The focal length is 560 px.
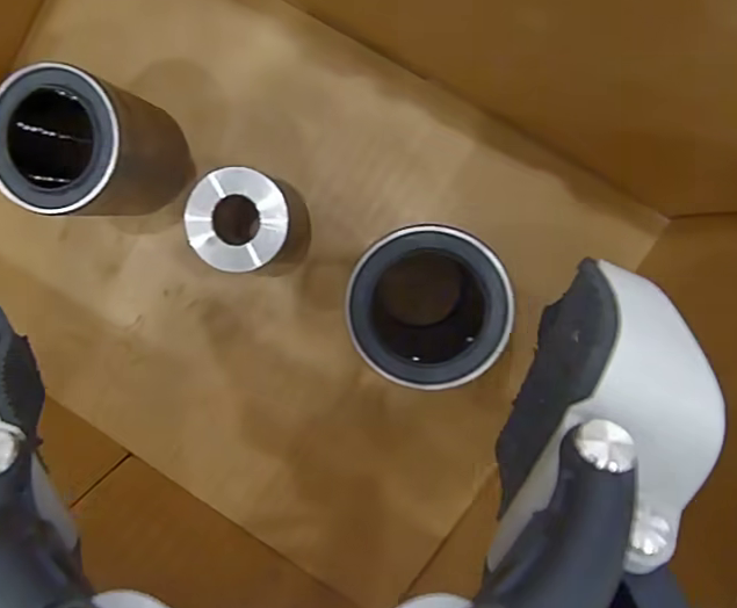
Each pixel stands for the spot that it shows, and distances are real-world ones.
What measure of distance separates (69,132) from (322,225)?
10.8 centimetres

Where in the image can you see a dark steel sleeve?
(81,149)

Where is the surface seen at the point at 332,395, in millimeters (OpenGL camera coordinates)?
(-19, -41, -248)

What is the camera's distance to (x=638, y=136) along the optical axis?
0.169 metres

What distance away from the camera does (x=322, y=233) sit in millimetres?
239

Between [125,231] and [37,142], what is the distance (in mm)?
64

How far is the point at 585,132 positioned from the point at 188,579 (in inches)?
8.73

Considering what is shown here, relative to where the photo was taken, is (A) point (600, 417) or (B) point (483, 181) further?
(B) point (483, 181)

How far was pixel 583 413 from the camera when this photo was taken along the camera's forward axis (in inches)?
3.22

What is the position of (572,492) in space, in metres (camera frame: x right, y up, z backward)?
(0.026, -0.025, -0.077)

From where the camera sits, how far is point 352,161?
0.234 m

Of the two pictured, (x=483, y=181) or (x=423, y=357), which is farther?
(x=483, y=181)

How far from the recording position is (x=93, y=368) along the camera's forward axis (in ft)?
0.828

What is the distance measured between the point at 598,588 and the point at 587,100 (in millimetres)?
138

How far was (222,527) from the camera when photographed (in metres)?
0.251

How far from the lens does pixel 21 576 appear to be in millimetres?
63

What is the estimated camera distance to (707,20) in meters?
0.100

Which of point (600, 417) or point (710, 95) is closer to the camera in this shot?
point (600, 417)
